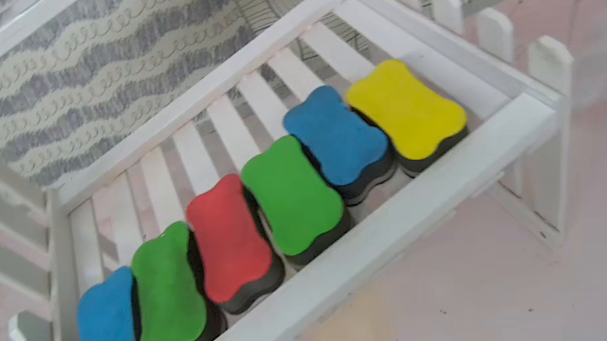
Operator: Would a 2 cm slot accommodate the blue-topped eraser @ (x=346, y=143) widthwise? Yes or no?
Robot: no
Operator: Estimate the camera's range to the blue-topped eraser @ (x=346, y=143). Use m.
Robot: I'd estimate 0.243 m.
